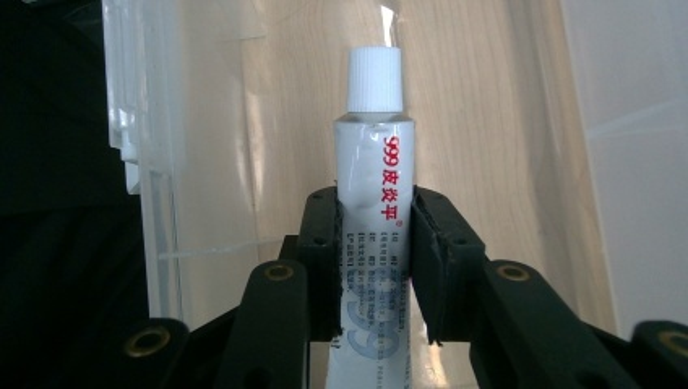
Let me know whether the white cap seen at (374, 78) is farther from the camera than 18 cm. Answer yes or no.
no
Estimate, in the real 3D scene, the distance from pixel (625, 93) to the white cap seen at (374, 78). Report lengths in cm. Digits only.
20.2
For the log: distance between pixel (338, 67) and pixel (38, 213)? Report lengths in cm. Digits only.
19.2
Depth reading at pixel (119, 274)? Report lengths in cm. Digits only.
21.3
Give the depth of pixel (338, 67) relative to the camera. Report lengths in cm. Digits only.
20.6
I'd like the distance from the camera to pixel (38, 213). Report lengths in cm. Digits only.
20.0
